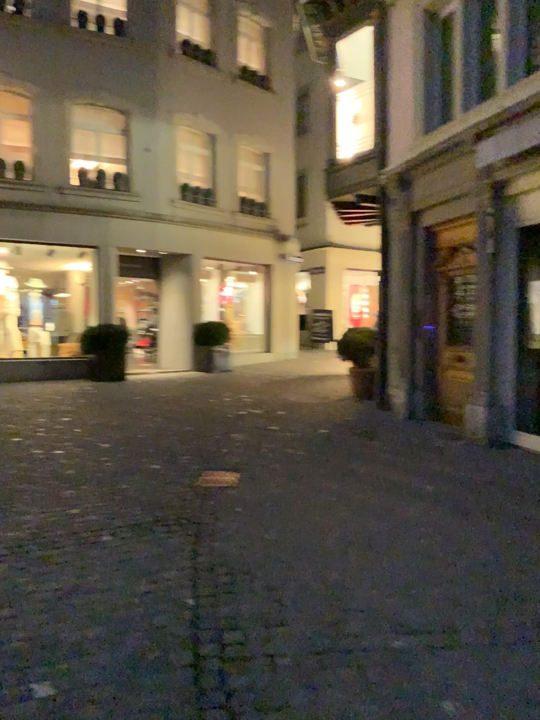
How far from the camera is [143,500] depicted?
428 centimetres

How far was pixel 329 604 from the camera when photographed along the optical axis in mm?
2758

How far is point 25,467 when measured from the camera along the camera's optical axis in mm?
4984

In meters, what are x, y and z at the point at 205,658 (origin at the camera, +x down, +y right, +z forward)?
(1.20, -0.25, 2.34)

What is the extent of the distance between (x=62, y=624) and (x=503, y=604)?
6.42ft

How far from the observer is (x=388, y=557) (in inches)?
130

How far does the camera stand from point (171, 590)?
290 cm

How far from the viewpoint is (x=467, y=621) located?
257 cm

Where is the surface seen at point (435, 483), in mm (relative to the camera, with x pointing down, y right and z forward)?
(1011, 1283, 4586)

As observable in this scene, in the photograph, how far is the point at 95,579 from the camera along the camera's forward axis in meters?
2.99

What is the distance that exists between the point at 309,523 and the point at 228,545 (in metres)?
0.62

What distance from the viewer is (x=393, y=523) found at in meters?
3.81

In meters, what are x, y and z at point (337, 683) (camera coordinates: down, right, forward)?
(1.20, 0.25, 2.17)

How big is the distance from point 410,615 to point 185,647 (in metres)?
0.99

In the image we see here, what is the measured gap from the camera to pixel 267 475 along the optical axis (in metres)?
4.98
